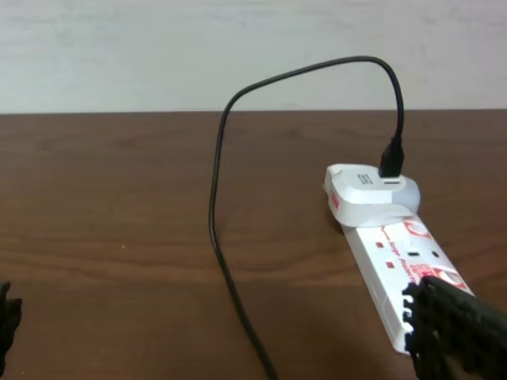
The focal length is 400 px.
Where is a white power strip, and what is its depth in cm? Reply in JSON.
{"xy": [399, 254], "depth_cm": 30.5}
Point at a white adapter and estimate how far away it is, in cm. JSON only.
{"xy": [374, 201], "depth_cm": 32.1}
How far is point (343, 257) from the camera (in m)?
0.342
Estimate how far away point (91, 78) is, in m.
0.601
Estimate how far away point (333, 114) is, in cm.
60.0
